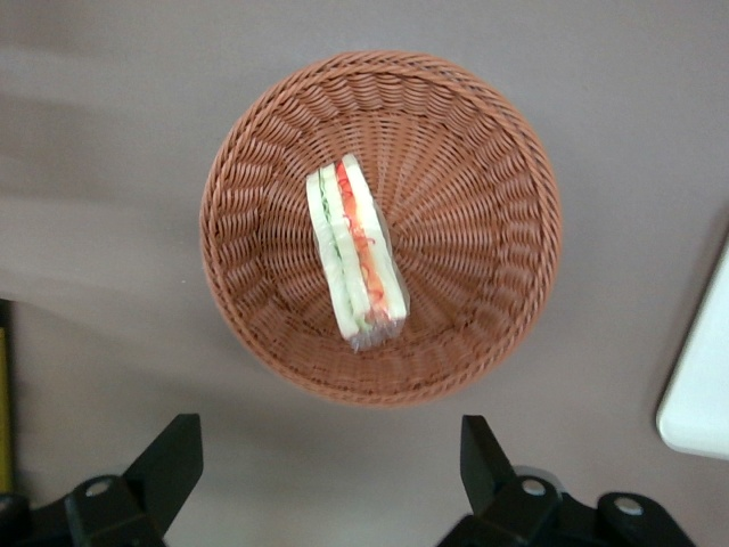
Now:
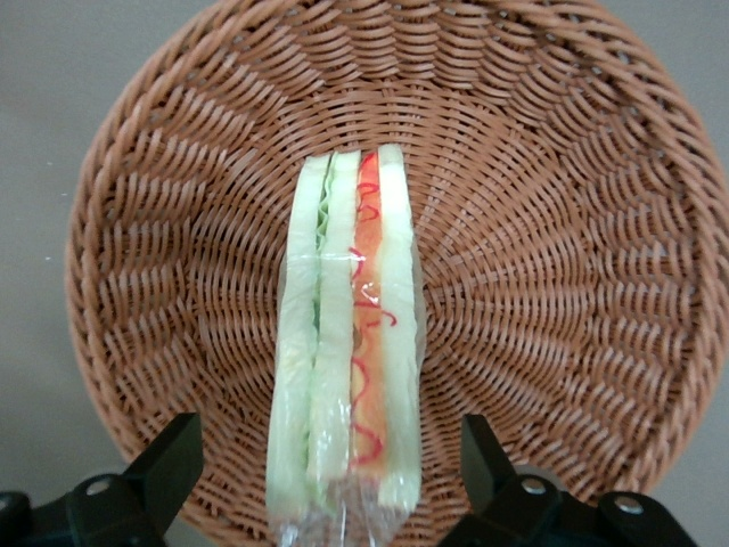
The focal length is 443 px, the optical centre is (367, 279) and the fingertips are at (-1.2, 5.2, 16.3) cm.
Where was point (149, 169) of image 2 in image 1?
[230, 211]
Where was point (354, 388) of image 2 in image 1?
[364, 276]
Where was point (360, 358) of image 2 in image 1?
[363, 262]
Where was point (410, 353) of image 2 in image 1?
[385, 253]
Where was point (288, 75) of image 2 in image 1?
[282, 137]
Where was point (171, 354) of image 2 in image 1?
[270, 309]
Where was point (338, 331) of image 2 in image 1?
[349, 253]
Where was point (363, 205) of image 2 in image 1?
[343, 191]
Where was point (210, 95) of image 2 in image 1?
[247, 162]
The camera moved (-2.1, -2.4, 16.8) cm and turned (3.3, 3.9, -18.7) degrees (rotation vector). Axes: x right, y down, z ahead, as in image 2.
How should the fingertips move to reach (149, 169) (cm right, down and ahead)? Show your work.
In image 1: (230, 211)
Lens distortion: small
Corrected for the turn = (230, 211) rotated by (-3.3, -3.9, 18.7) degrees = (224, 190)
Disparity in x = 224 - 149 = 75 px
Pixels from centre = 224 - 367 = -143 px
Depth = (focal length * move right - pixels from centre * move ahead) / disparity = (443 * (-2.1) - (-143) * 16.8) / 75 = (-930.3 - (-2402.4)) / 75 = 1472.1 / 75 = 19.6 cm
Right of the camera = (x - centre x) * depth / focal length = (149 - 367) * 19.6 / 443 = -9.6 cm
Down from the camera = (y - centre y) * depth / focal length = (169 - 279) * 19.6 / 443 = -4.9 cm
From the fingertips = (right, down, depth) - fingertips = (-9.6, -4.9, 19.6) - (-1.2, 5.2, 16.3) = (-8.4, -10.1, 3.3) cm
Between the fingers? no
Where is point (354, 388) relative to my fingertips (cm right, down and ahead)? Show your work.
In image 1: (364, 276)
Lens distortion: small
Corrected for the turn = (364, 276) rotated by (-3.3, -3.9, 18.7) degrees = (331, 295)
Disparity in y = 295 - 388 = -93 px
Pixels from centre = 295 - 279 = 16 px
Depth = (focal length * move down - pixels from centre * move ahead) / disparity = (443 * (-2.4) - 16 * 16.8) / (-93) = (-1063.2 - 268.8) / (-93) = -1332 / (-93) = 14.3 cm
Right of the camera = (x - centre x) * depth / focal length = (354 - 367) * 14.3 / 443 = -0.4 cm
Down from the camera = (y - centre y) * depth / focal length = (388 - 279) * 14.3 / 443 = 3.5 cm
From the fingertips = (right, down, depth) - fingertips = (-0.4, 3.5, 14.3) - (-1.2, 5.2, 16.3) = (0.8, -1.7, -2.0) cm
Between the fingers? no
